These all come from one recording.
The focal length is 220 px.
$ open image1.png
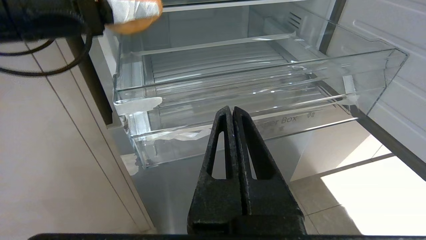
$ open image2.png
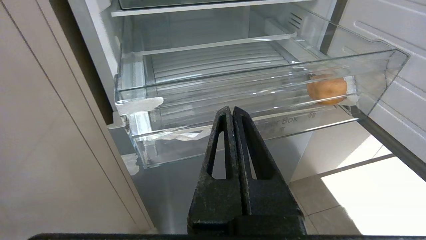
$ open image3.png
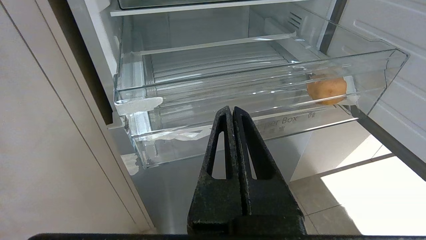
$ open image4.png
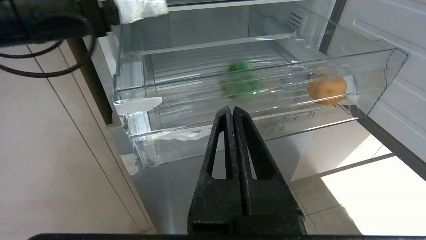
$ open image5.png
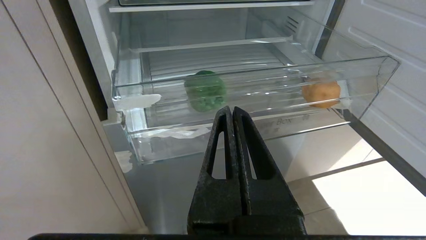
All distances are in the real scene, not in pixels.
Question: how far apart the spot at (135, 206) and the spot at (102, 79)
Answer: 38.7 centimeters or so.

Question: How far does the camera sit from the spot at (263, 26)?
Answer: 56.6 centimeters or so.

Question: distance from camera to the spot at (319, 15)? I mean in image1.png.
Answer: That's 46.2 centimeters.

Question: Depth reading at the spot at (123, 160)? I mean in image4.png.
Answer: About 44.3 centimeters from the camera.

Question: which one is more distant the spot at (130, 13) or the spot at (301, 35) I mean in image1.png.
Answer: Farther: the spot at (301, 35)

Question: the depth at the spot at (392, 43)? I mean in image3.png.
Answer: Close to 33.0 centimeters.

